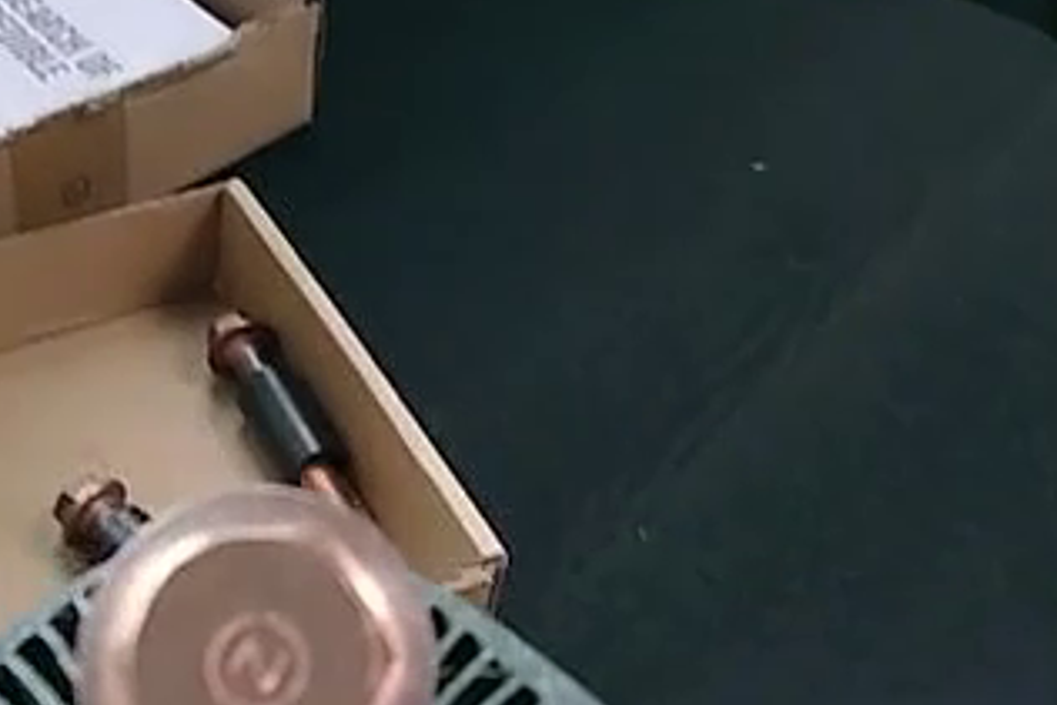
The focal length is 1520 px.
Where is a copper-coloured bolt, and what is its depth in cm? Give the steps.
Pixel: (255, 643)
Edges: (81, 671), (433, 671)
Span in pixels = 433 - 81 = 352 px
Actual span ~ 2.2 cm
Depth = focal length * actual span / span in pixels = 1520 * 2.2 / 352 = 9.5 cm
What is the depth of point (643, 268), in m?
0.551
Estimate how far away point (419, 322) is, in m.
0.520
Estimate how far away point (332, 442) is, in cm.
46.5
